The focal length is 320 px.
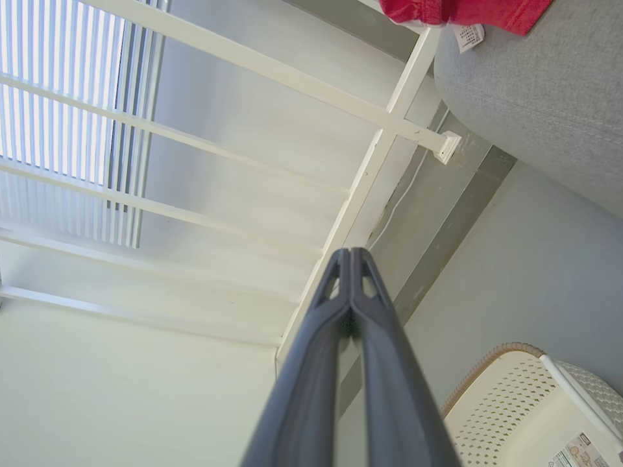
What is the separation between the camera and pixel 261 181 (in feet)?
3.355

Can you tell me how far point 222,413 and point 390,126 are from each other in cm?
100.0

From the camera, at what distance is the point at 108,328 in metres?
0.981

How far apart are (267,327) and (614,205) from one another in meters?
1.036

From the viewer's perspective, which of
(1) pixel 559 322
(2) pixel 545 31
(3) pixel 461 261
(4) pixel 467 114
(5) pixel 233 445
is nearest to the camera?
(2) pixel 545 31

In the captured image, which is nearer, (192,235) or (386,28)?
(386,28)

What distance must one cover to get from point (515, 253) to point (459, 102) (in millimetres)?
345

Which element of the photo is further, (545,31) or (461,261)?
(461,261)

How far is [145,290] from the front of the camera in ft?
3.367

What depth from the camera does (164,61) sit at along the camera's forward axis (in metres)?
0.835

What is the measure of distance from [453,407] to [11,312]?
1.145m

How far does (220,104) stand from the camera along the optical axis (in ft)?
2.984

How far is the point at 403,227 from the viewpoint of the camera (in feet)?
2.692

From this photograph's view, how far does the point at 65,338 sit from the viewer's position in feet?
3.102

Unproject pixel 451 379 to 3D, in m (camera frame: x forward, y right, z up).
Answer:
(0.623, 0.287, -0.300)

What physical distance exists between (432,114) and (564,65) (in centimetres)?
69.7

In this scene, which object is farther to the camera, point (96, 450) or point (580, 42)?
point (96, 450)

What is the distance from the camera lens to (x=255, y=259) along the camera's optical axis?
3.773 feet

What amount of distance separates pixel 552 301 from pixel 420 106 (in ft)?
2.024

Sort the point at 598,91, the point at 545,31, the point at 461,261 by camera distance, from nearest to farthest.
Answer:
the point at 598,91
the point at 545,31
the point at 461,261

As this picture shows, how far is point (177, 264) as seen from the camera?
108.2 centimetres

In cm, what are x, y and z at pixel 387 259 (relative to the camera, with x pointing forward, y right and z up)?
(85.9, 20.9, -7.1)

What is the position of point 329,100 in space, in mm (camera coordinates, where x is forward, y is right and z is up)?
(704, 42, 295)
